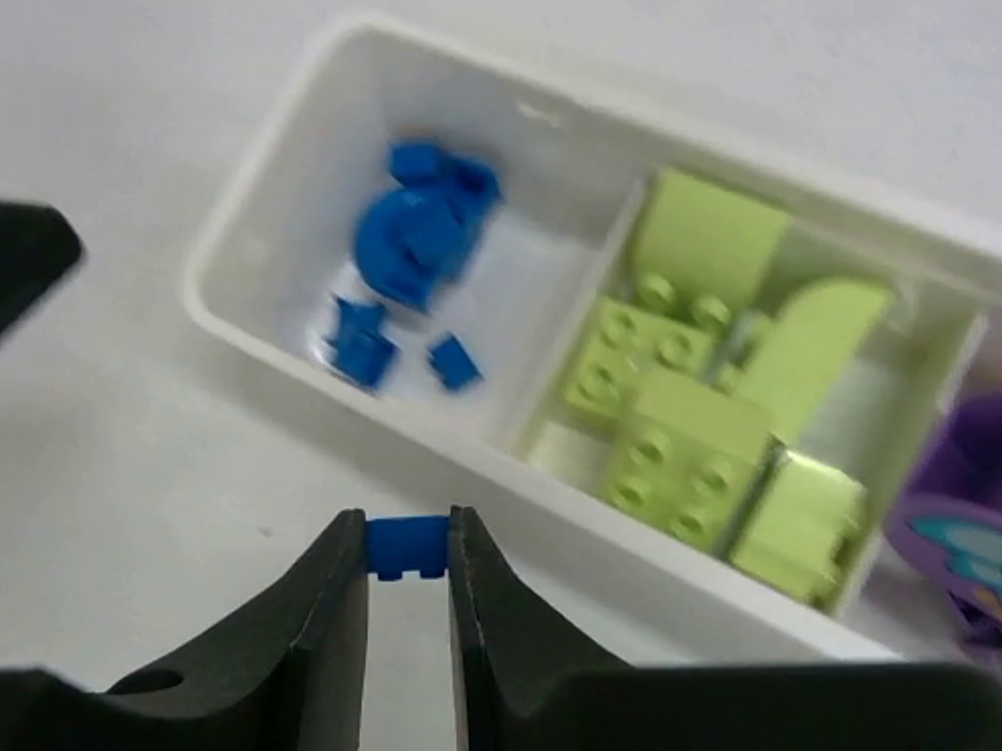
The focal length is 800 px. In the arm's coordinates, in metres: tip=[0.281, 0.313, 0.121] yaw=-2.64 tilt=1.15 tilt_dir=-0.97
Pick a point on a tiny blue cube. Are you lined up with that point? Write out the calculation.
Tiny blue cube: pixel (409, 546)
Spot straight below the gripper: (410, 526)
Error right in the image ≈ 0.002 m
Error up in the image ≈ -0.005 m
Image right, in the arm's axes = (cos(yaw), sin(yaw)) = (cos(-2.64), sin(-2.64)) = (-0.877, -0.481)
Image up, in the arm's axes = (-sin(yaw), cos(yaw)) = (0.481, -0.877)
Move = error right · image right + error up · image up = 0.002 · (-0.877, -0.481) + (-0.005) · (0.481, -0.877) = (-0.004, 0.003) m
Goal = tip + move = (0.281, 0.313) + (-0.004, 0.003) = (0.277, 0.316) m
Distance to move = √((-0.004)² + 0.003²) = 0.005 m
Lined up (within 0.02 m)? 0.005 < 0.02, so yes
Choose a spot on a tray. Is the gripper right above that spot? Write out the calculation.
Tray: pixel (249, 257)
Spot straight below the gripper: (410, 526)
Error right in the image ≈ -0.059 m
Error up in the image ≈ 0.085 m
Image right, in the arm's axes = (cos(yaw), sin(yaw)) = (cos(-2.64), sin(-2.64)) = (-0.877, -0.481)
Image up, in the arm's axes = (-sin(yaw), cos(yaw)) = (0.481, -0.877)
Move = error right · image right + error up · image up = -0.059 · (-0.877, -0.481) + 0.085 · (0.481, -0.877) = (0.093, -0.046) m
Goal = tip + move = (0.281, 0.313) + (0.093, -0.046) = (0.374, 0.267) m
Distance to move = √(0.093² + (-0.046)²) = 0.104 m
Lined up (within 0.02 m)? 0.104 ≥ 0.02, so no
